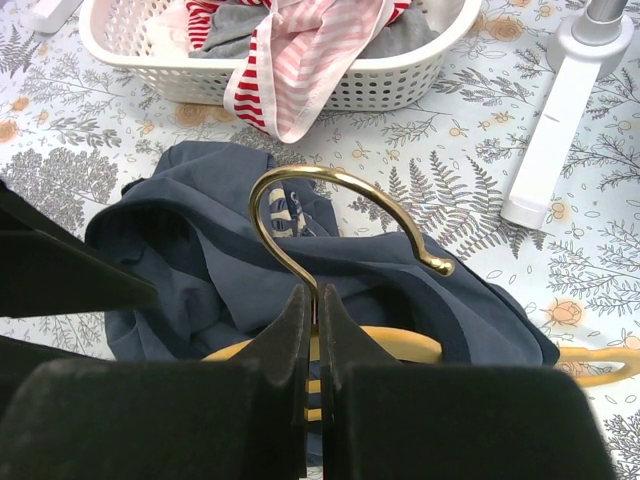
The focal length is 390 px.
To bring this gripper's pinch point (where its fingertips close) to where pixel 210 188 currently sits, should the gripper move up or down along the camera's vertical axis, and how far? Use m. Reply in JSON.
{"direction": "up", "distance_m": 0.061}

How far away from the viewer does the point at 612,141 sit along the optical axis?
319 mm

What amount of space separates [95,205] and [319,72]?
0.270m

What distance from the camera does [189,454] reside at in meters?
0.030

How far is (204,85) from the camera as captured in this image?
1.167 feet

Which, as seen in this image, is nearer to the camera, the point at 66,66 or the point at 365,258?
the point at 365,258

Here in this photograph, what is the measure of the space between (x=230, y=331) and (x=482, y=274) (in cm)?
19.5

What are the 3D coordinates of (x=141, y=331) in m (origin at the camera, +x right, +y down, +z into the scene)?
(-0.128, 0.062, 0.280)

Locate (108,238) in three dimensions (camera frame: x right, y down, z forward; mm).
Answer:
(-151, -4, 277)

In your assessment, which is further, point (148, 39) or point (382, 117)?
point (148, 39)

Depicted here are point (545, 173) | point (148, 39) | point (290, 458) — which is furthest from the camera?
point (148, 39)

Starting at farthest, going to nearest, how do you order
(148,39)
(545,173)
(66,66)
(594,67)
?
(66,66)
(148,39)
(594,67)
(545,173)

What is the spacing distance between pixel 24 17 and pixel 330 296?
0.588m

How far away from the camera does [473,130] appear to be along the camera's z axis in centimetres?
34.5

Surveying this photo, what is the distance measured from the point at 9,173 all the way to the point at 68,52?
0.554ft

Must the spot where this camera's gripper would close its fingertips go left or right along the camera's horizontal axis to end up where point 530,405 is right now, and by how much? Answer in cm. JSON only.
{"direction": "right", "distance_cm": 1.9}

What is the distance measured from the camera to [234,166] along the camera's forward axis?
0.976 feet

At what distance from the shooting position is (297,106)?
0.288 m

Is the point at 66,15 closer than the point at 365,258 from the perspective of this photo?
No

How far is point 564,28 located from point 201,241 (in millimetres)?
348

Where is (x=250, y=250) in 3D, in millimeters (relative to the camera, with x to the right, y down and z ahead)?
(-45, 4, 253)

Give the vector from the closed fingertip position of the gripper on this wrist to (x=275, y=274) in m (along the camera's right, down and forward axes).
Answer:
(-0.027, 0.000, 0.098)

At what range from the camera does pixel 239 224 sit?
26.6 cm

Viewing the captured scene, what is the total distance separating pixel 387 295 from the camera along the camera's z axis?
9.28 inches

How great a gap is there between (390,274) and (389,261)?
1.2 cm

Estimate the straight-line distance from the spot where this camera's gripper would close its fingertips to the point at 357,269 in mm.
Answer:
87

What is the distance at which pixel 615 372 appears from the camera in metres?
0.265
